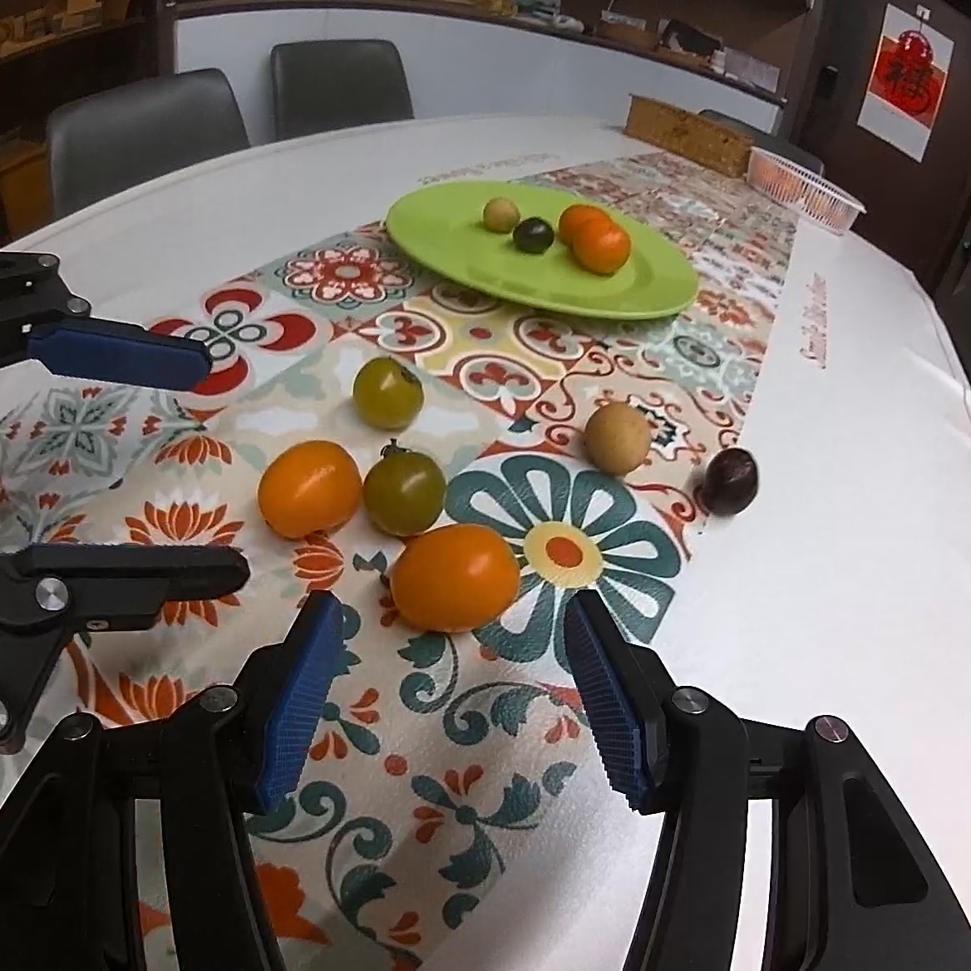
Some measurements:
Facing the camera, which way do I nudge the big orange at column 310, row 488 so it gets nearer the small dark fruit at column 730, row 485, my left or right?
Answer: left
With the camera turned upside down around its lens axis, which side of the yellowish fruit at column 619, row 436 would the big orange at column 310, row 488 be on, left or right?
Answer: right
